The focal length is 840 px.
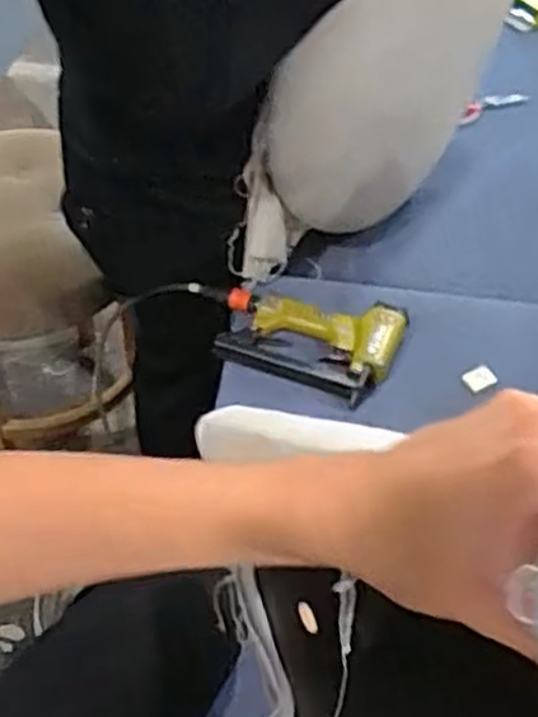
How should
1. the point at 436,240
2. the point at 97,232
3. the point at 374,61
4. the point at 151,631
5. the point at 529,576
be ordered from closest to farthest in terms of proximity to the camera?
the point at 529,576
the point at 151,631
the point at 374,61
the point at 97,232
the point at 436,240

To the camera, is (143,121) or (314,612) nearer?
(314,612)

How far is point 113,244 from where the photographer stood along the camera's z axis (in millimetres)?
1056

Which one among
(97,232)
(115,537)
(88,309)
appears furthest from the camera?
(88,309)

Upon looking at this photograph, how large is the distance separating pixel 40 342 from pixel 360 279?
1087mm

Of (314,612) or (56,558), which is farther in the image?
(314,612)

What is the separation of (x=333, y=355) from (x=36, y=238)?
653 mm

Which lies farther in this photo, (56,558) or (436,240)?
(436,240)

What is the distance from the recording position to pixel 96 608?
66.6 cm

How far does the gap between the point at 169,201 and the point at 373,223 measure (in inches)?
11.29

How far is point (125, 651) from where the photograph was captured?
0.643 m

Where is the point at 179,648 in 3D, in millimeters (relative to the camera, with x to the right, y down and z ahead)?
(-67, 220, 646)

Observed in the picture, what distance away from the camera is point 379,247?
111.6 cm

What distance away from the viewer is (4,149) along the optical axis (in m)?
1.542

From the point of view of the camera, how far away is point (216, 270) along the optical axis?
1.075 meters

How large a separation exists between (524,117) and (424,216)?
11.56 inches

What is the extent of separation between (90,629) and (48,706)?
0.195ft

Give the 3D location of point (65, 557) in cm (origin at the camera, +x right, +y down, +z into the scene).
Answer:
(-8.5, 8.3, 35.9)

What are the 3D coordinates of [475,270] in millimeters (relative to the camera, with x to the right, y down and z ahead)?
(289, -125, 1159)

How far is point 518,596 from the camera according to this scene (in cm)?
26.4

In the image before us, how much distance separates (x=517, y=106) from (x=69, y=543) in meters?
1.179

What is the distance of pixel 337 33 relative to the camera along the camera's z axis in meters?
0.807

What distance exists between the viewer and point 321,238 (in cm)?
107.3
